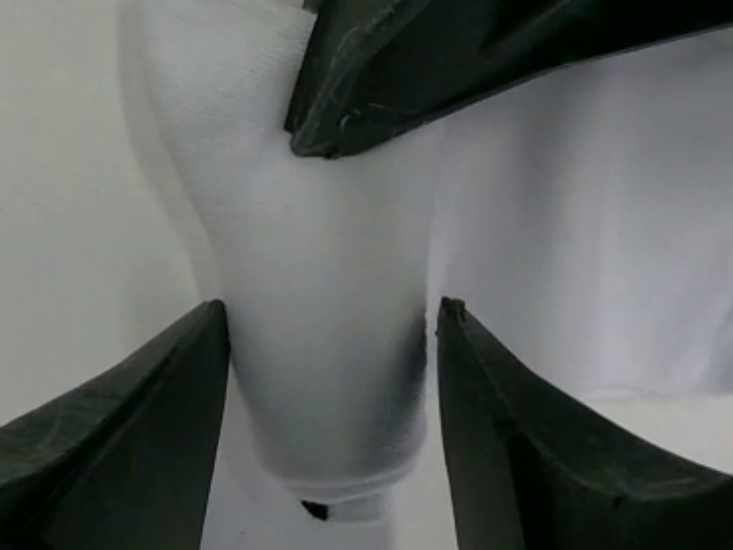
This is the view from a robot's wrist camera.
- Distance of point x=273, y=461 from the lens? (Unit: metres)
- 0.162 m
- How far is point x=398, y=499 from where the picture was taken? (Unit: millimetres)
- 192 mm
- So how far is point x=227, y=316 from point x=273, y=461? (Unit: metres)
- 0.032 m
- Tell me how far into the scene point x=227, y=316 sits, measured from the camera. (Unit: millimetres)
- 153 mm
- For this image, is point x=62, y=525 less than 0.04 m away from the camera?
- no
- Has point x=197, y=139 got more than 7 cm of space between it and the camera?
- yes
